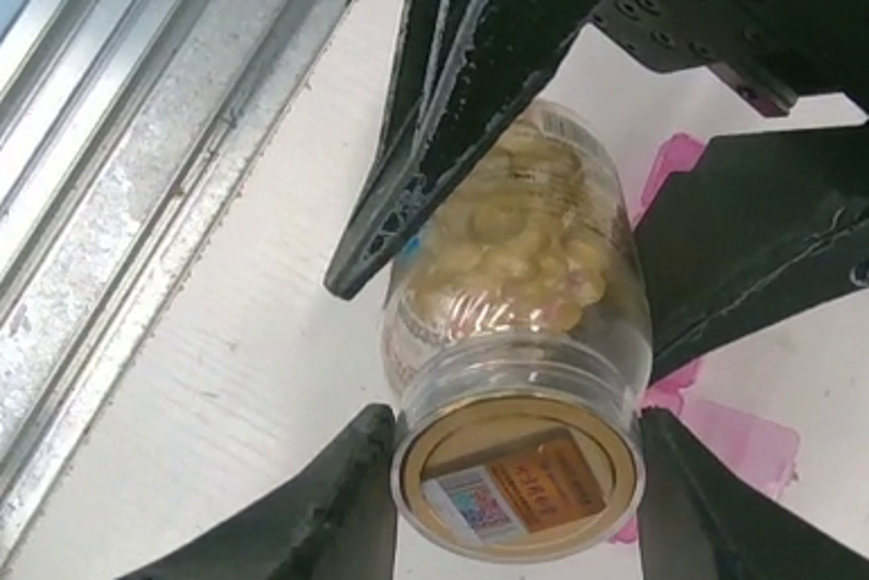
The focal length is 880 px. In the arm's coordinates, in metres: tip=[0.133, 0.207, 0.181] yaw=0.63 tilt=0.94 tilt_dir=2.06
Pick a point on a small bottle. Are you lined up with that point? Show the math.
Small bottle: at (515, 319)
Going straight down, the gripper lands at: (435, 395)
Offset right in the picture ~ -0.003 m
Offset up in the picture ~ 0.018 m
Picture right, in the arm's axes = (cos(yaw), sin(yaw)) = (cos(0.63), sin(0.63)) = (0.808, 0.589)
Picture up, in the arm's axes = (-sin(yaw), cos(yaw)) = (-0.589, 0.808)
Move = offset right * picture right + offset up * picture up = -0.003 * (0.808, 0.589) + 0.018 * (-0.589, 0.808) = (-0.013, 0.013) m
New position = tip + move = (0.133, 0.207) + (-0.013, 0.013) = (0.120, 0.220) m
Length of the move = sqrt((-0.013)**2 + 0.013**2) = 0.018 m
Lined up (within 0.02 m)? 0.018 < 0.02, so yes
